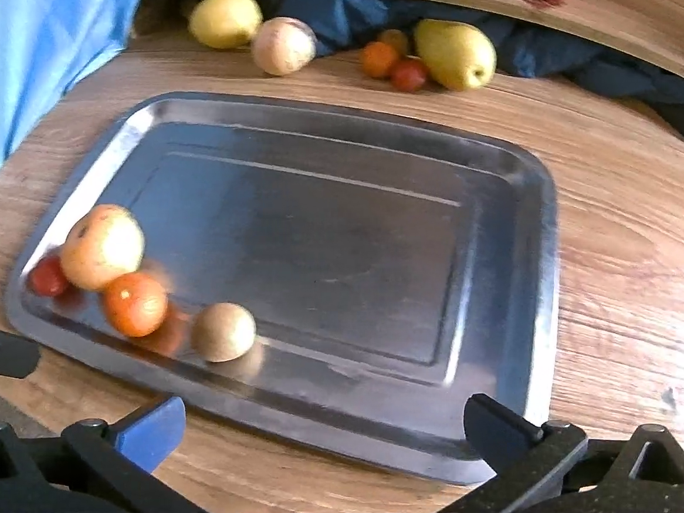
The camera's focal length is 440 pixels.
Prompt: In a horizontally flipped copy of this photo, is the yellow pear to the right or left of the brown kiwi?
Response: left

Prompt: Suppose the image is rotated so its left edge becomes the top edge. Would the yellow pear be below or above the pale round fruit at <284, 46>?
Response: below

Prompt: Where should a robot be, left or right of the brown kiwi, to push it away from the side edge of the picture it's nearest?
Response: left

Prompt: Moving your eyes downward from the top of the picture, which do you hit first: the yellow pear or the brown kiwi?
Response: the yellow pear

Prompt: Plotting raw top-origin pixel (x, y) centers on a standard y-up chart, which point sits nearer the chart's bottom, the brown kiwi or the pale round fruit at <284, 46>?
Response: the pale round fruit

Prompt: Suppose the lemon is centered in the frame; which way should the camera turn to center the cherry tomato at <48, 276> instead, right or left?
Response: left

